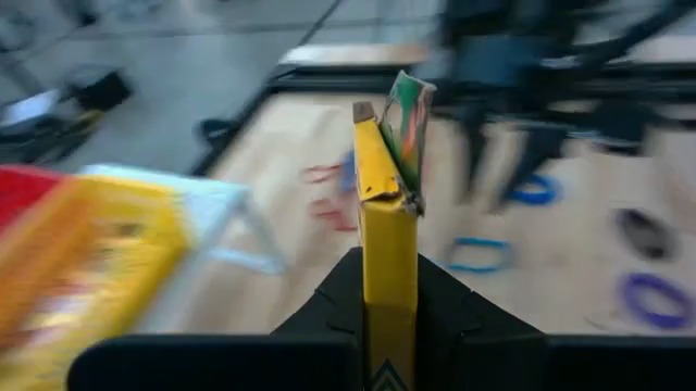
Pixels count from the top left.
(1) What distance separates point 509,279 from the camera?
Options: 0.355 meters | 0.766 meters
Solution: 0.355 meters
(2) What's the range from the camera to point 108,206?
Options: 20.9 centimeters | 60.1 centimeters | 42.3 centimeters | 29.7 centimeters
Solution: 29.7 centimeters
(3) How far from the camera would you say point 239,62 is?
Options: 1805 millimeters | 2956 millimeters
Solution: 2956 millimeters
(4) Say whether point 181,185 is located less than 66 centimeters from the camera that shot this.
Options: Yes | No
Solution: Yes
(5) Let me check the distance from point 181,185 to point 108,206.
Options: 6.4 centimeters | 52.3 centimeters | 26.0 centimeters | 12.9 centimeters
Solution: 6.4 centimeters
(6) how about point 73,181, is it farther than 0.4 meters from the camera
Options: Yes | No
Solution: No
